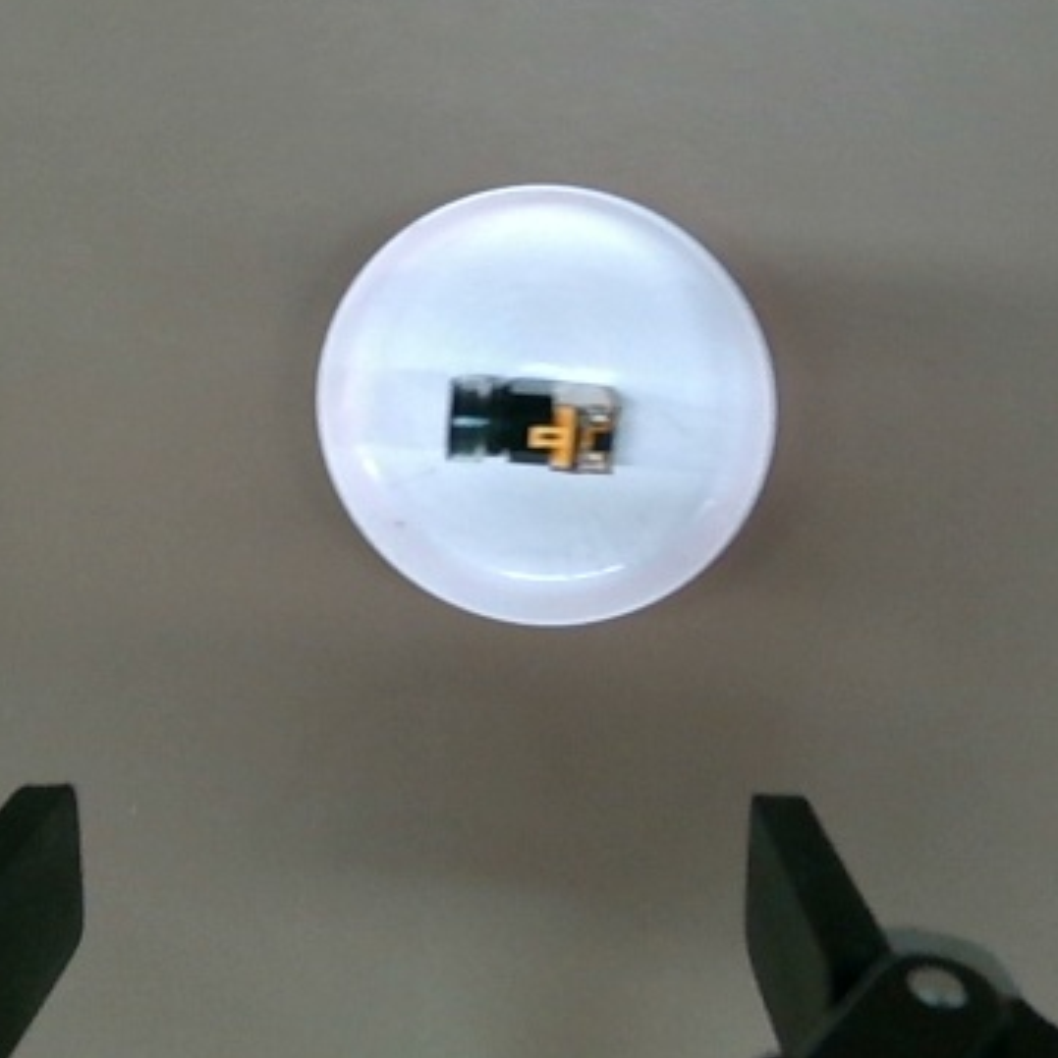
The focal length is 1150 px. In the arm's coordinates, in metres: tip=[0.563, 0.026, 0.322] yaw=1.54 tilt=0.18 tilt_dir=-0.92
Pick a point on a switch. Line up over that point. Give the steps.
Switch: pixel (534, 419)
Where the gripper would land: (574, 376)
Offset right in the picture ≈ -0.014 m
Offset up in the picture ≈ -0.011 m
Picture right, in the arm's axes = (cos(yaw), sin(yaw)) = (cos(1.54), sin(1.54)) = (0.031, 1.000)
Picture up, in the arm's axes = (-sin(yaw), cos(yaw)) = (-1.000, 0.031)
Move = offset right × picture right + offset up × picture up = -0.014 × (0.031, 1.000) + (-0.011) × (-1.000, 0.031) = (0.011, -0.014) m
New position = tip + move = (0.563, 0.026) + (0.011, -0.014) = (0.574, 0.012) m
Length of the move = √(0.011² + (-0.014)²) = 0.018 m
Lined up before the move (within 0.02 m)? 0.018 < 0.02, so yes
